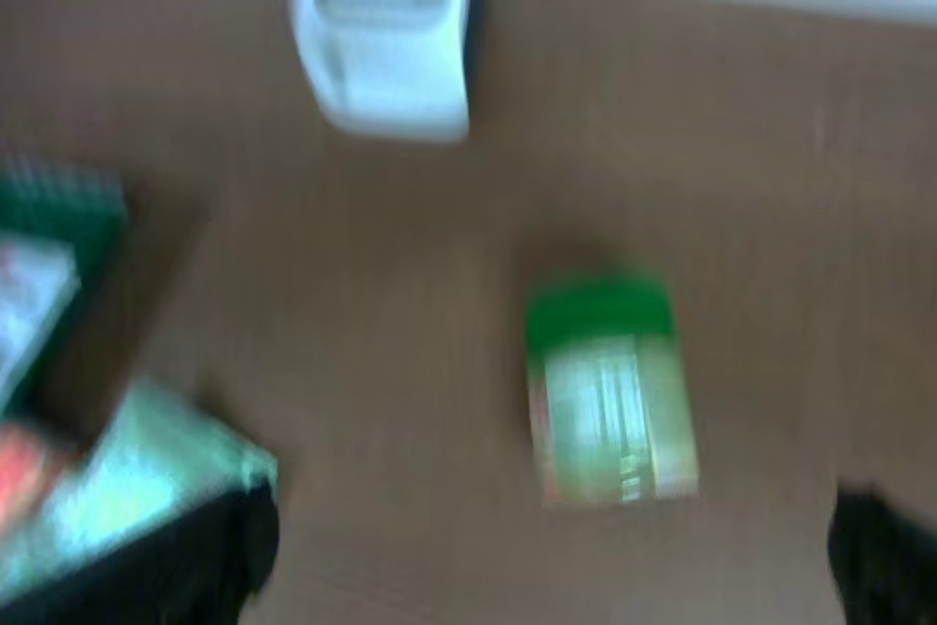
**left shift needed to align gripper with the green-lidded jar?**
Nope

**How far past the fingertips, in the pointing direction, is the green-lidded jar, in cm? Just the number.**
11.8

